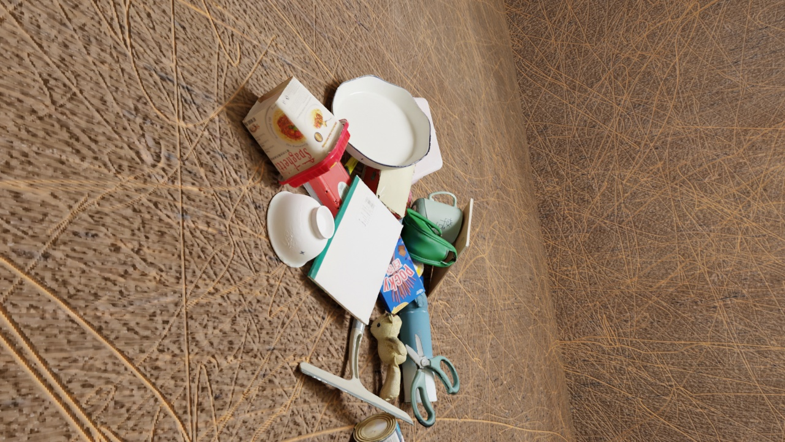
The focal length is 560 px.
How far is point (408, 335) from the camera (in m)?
1.089
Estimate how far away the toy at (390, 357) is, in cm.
102.2
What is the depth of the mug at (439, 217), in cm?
127.0
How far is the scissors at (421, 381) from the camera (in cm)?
105.8
